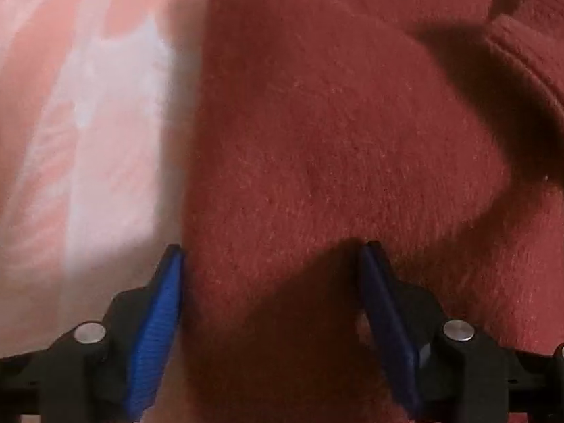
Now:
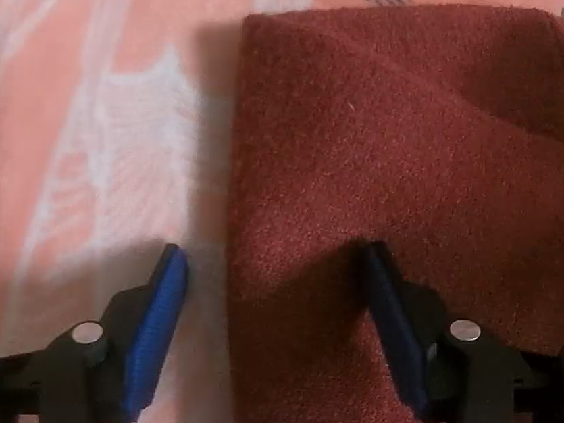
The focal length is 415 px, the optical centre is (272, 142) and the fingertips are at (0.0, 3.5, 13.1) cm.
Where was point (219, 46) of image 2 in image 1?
[191, 8]
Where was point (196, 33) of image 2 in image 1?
[173, 0]
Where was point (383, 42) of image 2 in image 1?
out of view
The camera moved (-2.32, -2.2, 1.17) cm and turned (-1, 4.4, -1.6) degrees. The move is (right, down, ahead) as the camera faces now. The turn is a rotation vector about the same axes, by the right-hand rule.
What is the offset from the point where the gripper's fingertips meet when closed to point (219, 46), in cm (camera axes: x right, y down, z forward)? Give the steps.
In image 1: (191, 8)
Lens distortion: small
With the camera's turn undone = (191, 8) rotated by (1, -4.4, 1.6) degrees = (161, -5)
Shift in x = 161 - 219 = -58 px
Pixels from centre = 161 - 272 = -111 px
Depth = (focal length × move right - pixels from centre × move ahead) / shift = (415 × (-2.32) - (-111) × 1.17) / (-58) = (-962.8 - (-129.87)) / (-58) = -832.93 / (-58) = 14.4 cm
Right of the camera = (x - centre x) × depth / focal length = (219 - 272) × 14.4 / 415 = -1.8 cm
Down from the camera = (y - centre y) × depth / focal length = (46 - 142) × 14.4 / 415 = -3.3 cm
From the fingertips = (right, down, depth) - fingertips = (-1.8, -3.3, 14.4) - (0.0, 3.5, 13.1) = (-1.8, -6.8, 1.3) cm
Would closing now pinch that exact spot? no
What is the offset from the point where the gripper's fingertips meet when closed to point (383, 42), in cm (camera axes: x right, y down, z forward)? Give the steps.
In image 1: out of view, so can't triangulate
Depth by eye ≈ 13.9 cm
Right of the camera ≈ 3.9 cm
Down from the camera ≈ -3.5 cm
From the fingertips = (right, down, depth) - fingertips = (3.9, -3.5, 13.9) - (0.0, 3.5, 13.1) = (3.9, -7.0, 0.8) cm
Would closing now pinch that exact spot? no
